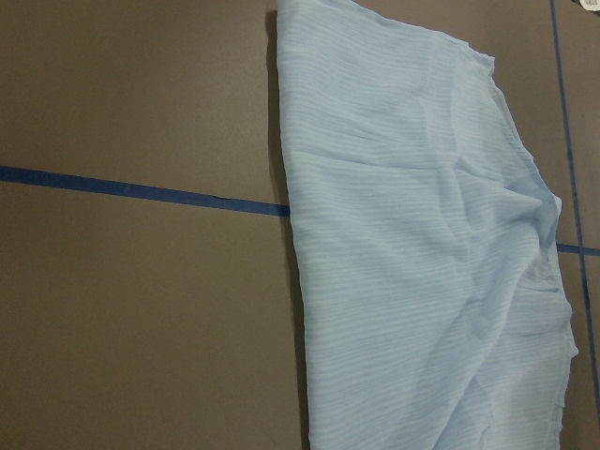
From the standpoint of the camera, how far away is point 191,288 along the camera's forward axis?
31.9 centimetres

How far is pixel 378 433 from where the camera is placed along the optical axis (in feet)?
1.176

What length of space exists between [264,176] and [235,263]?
0.257ft

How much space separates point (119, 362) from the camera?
0.288m

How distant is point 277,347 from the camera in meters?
0.343

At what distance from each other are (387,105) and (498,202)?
17.5 cm

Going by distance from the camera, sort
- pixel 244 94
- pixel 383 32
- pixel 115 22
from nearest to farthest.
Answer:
pixel 115 22
pixel 244 94
pixel 383 32

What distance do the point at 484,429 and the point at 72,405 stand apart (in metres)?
0.361

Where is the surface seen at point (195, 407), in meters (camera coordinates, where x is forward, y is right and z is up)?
(0.305, -0.073, -0.126)

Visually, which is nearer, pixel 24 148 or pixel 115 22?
pixel 24 148

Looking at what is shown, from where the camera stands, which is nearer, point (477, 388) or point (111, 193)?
point (111, 193)

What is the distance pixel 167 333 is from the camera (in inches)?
12.01

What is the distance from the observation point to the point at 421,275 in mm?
421

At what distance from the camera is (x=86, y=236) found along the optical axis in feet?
0.958

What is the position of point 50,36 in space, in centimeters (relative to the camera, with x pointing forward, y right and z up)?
(30.4, -17.5, 13.4)

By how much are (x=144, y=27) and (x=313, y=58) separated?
14.6cm

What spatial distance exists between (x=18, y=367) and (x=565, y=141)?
66.5 centimetres

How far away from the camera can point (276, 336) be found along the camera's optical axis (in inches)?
13.56

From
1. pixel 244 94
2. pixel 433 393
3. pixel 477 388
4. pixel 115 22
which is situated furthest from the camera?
pixel 477 388

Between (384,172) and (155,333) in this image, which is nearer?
(155,333)

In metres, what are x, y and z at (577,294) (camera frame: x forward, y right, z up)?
(0.548, 0.350, -0.085)

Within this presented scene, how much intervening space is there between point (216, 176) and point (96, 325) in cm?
13.7

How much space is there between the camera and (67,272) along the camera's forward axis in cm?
28.3
